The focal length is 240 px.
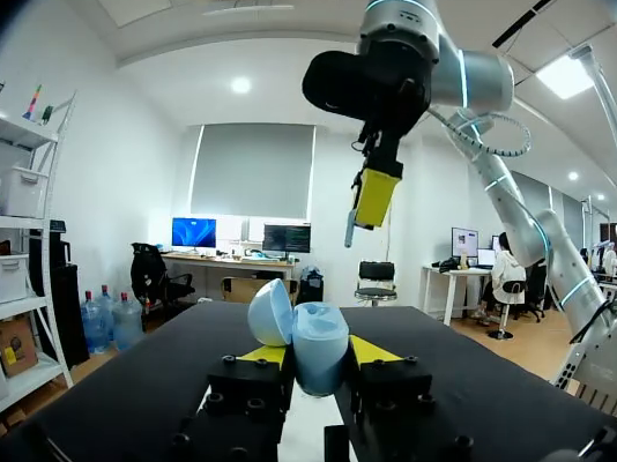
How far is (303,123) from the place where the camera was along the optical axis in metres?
2.92

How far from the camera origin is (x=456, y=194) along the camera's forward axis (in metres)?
2.72

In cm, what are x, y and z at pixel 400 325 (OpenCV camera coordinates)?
(22.4, 22.8, 53.2)

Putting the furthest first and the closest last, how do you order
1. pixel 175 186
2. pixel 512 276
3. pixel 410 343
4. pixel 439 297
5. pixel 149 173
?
pixel 175 186, pixel 439 297, pixel 149 173, pixel 512 276, pixel 410 343

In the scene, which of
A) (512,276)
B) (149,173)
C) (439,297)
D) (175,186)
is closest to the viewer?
(512,276)

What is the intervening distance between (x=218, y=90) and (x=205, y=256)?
1733 mm

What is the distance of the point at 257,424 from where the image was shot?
0.182 feet

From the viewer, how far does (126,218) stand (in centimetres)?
196.5

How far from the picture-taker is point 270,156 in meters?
2.92

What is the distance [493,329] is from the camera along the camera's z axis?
6.684 ft

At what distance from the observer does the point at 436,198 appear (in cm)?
270.6

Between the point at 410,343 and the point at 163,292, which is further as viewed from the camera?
the point at 163,292

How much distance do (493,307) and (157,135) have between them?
4.57 metres

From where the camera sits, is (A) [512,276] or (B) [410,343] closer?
(B) [410,343]

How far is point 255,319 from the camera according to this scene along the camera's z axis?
10.1cm

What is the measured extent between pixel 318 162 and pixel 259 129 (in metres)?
0.90

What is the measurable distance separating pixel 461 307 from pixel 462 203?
1375mm

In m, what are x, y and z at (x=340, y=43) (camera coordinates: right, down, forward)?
(0.222, -1.456, 1.456)

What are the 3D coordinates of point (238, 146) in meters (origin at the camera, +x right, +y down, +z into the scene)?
(-0.904, -1.102, 2.928)

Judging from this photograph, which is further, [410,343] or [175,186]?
[175,186]

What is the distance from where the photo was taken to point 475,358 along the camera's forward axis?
1.028 ft

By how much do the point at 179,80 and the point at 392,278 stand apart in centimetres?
279.5

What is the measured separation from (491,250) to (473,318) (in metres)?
0.93
